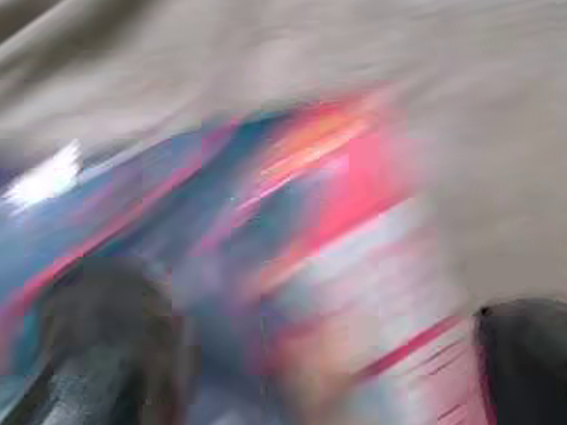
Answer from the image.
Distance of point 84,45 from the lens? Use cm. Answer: 30.6 cm.
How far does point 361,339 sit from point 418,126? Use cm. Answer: 8.8 cm.
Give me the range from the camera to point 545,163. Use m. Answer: 0.249 m.
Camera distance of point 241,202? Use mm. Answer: 244 mm.
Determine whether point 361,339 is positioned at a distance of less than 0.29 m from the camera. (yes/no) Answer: Yes.
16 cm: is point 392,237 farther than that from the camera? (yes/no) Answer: Yes.
